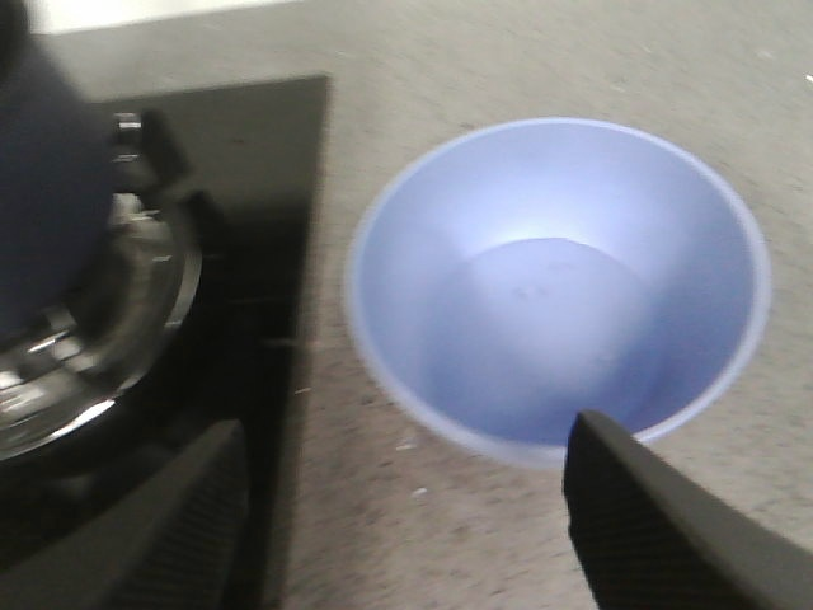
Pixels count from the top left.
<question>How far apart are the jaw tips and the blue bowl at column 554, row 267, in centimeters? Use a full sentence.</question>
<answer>The gap between the jaw tips and the blue bowl at column 554, row 267 is about 20.9cm.</answer>
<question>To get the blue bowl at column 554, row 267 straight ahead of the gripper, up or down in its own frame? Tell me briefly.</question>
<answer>Shift down.</answer>
